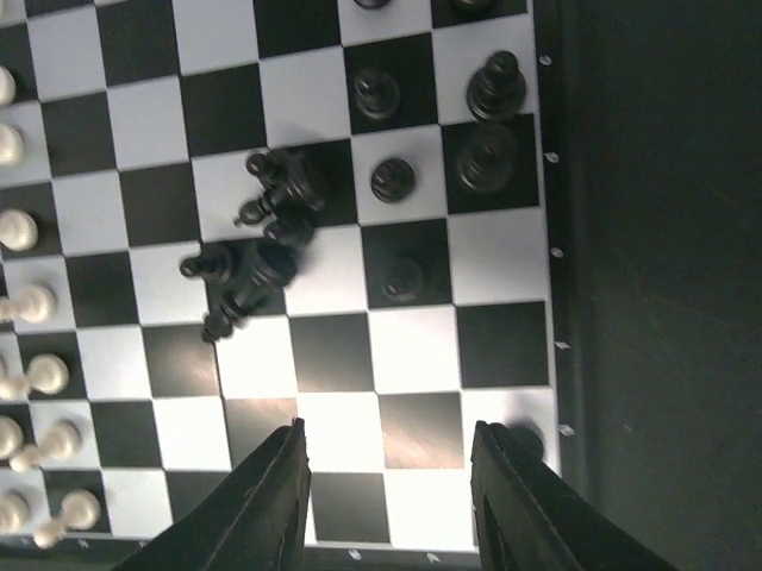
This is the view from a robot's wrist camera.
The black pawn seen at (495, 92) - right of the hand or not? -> yes
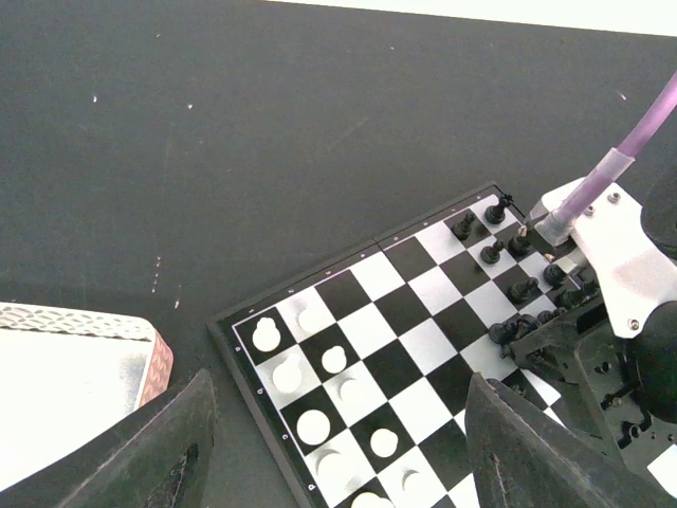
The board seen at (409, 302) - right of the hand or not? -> yes
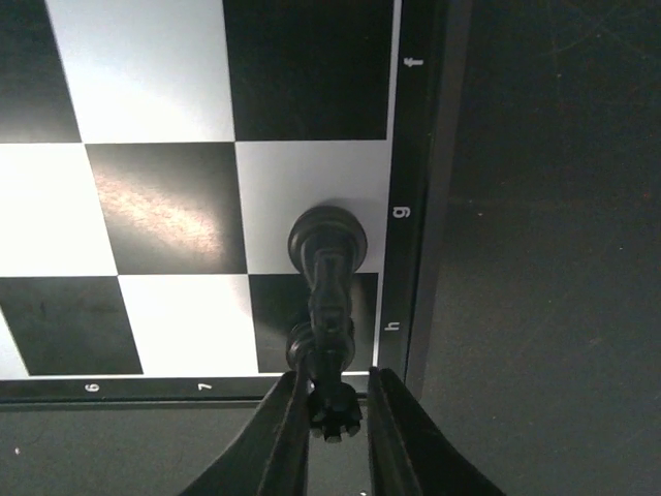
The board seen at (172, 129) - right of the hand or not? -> no
